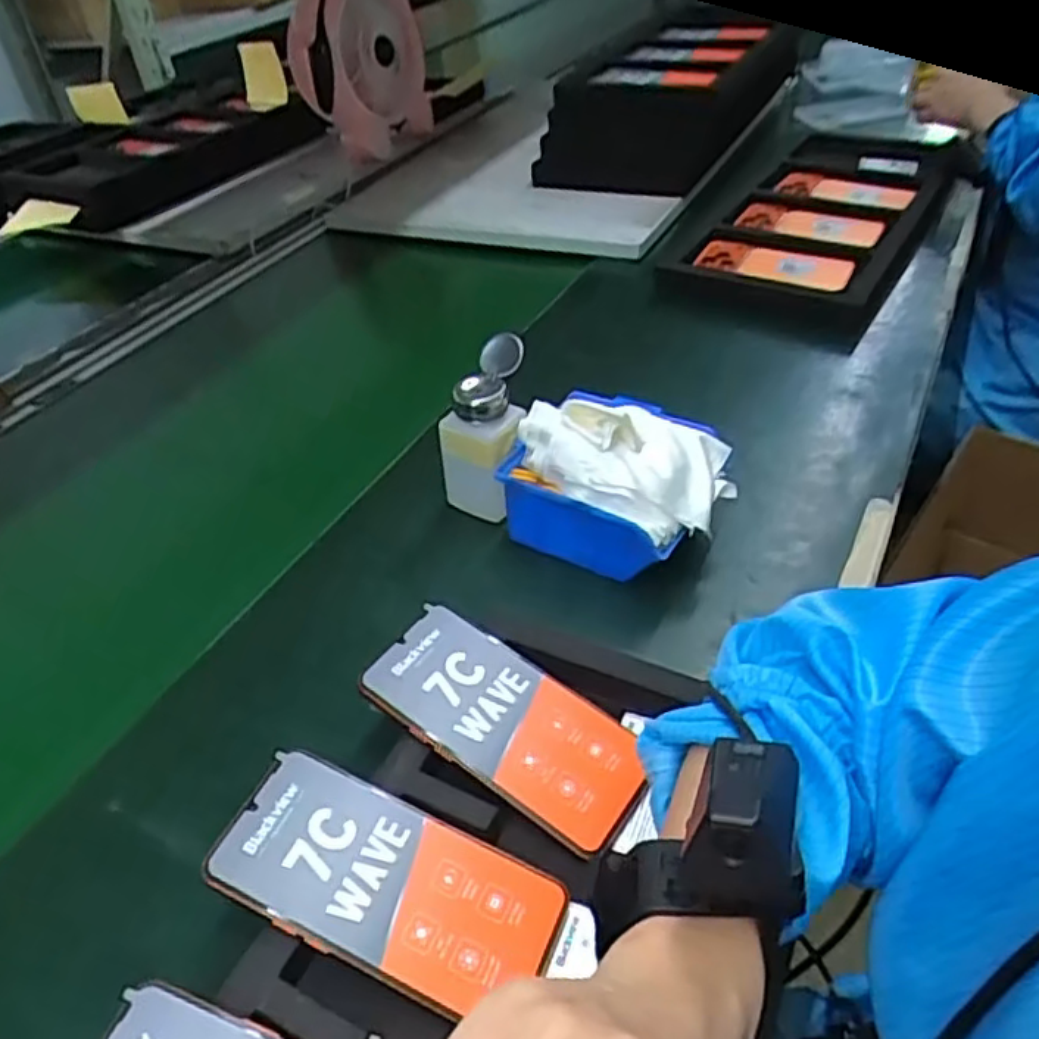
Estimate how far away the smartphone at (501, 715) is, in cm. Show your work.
Opposite edges: (389, 646), (626, 818)
Physical size across the line of sight ≈ 16.3 cm
Size in the image = √((626 − 389)² + (818 − 646)²) = 293 px
Focal length ≈ 830 px
Distance = focal length × physical size ÷ size in the image = 830 × 16.3 ÷ 293 = 46.2 cm
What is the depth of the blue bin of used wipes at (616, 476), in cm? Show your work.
Opposite edges: (503, 486), (736, 486)
Physical size across the line of sight ≈ 16.7 cm
Size in the image = 736 − 503 = 233 px
Distance = focal length × physical size ÷ size in the image = 830 × 16.7 ÷ 233 = 59.5 cm
